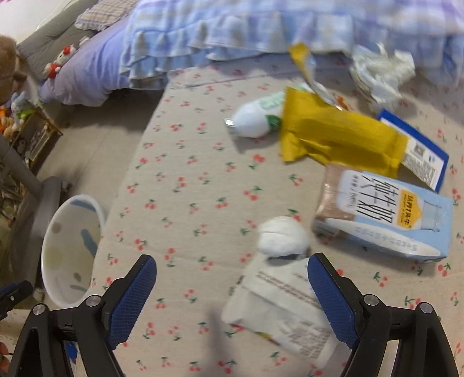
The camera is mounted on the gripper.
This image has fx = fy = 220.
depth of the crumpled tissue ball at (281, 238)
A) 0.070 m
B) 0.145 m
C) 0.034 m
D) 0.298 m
B
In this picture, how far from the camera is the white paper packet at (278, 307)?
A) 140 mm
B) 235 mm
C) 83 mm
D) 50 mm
A
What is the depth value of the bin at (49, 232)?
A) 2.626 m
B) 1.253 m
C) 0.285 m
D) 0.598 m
C
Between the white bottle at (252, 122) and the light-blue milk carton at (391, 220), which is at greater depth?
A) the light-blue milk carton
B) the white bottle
B
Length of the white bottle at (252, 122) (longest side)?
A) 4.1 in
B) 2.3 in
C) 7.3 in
B
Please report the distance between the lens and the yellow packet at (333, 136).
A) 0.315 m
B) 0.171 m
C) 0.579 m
B
